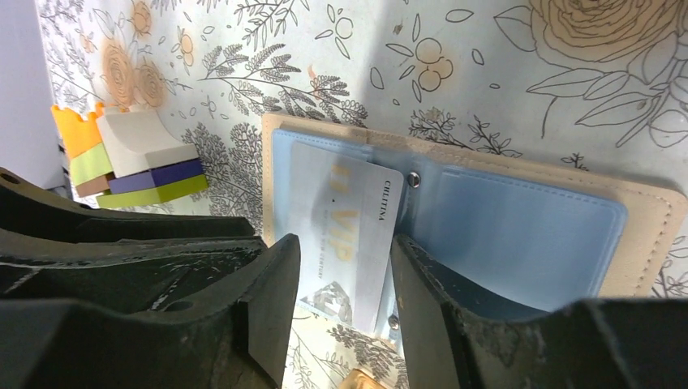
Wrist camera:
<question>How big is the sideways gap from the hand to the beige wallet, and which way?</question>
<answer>Seen from the wrist camera, the beige wallet is offset from the fingertips by 90 millimeters to the right.</answer>
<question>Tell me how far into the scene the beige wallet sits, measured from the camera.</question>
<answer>The beige wallet is at a depth of 100 millimeters.</answer>
